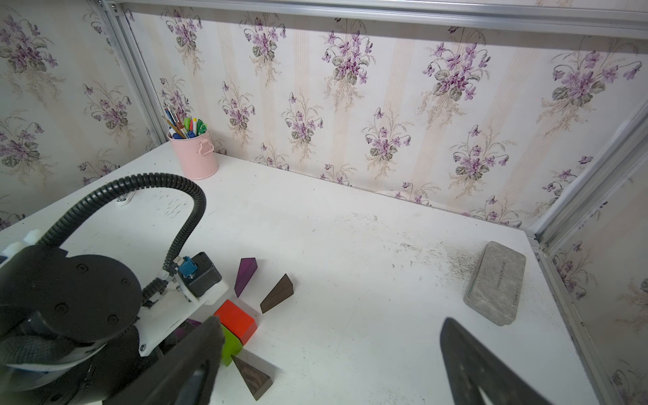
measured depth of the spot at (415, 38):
46.3 cm
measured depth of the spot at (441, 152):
57.8 cm
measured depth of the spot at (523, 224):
60.8 cm
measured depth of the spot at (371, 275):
45.0 cm
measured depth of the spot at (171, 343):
24.4 cm
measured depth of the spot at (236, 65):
60.8 cm
